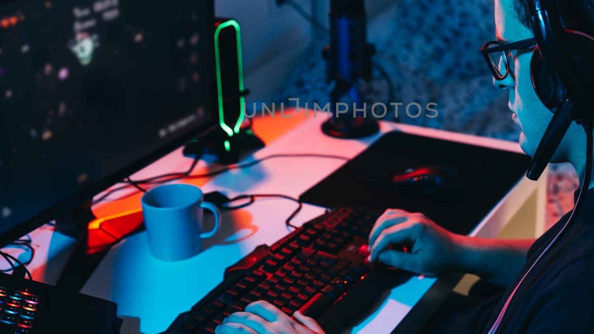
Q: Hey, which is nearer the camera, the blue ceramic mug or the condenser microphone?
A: blue ceramic mug
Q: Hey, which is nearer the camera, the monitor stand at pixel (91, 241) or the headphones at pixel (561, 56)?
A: headphones
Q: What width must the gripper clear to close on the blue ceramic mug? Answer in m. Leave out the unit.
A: 0.10
